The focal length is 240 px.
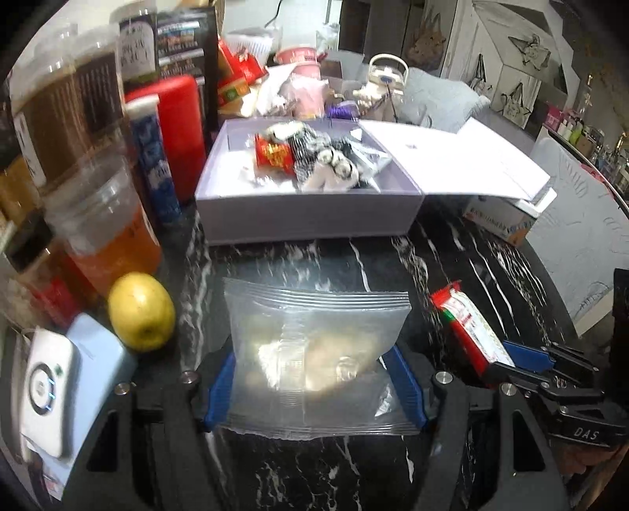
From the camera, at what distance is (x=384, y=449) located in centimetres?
12.8

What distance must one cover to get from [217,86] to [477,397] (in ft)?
1.465

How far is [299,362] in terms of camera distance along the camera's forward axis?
3.68 inches

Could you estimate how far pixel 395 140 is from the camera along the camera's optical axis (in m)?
0.301

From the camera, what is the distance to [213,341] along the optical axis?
16.9cm

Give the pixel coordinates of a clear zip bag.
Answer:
(318, 353)

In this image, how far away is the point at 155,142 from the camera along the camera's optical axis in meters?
0.169

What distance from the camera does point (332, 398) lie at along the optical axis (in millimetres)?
89

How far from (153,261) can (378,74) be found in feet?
1.828

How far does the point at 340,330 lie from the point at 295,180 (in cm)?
25.0

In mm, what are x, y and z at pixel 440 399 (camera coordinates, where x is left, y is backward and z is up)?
(-43, -65, -46)

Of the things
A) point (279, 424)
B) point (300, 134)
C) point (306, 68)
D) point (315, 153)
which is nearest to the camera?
point (279, 424)

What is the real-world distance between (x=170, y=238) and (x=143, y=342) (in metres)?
0.134

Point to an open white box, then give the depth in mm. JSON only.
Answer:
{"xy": [307, 219], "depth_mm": 226}

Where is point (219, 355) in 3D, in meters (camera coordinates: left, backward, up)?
(0.037, -0.086, -0.036)

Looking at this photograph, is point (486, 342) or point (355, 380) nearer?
point (355, 380)

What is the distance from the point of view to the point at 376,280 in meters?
0.221

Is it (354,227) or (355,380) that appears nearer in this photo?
(355,380)

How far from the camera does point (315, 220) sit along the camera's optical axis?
0.228 m
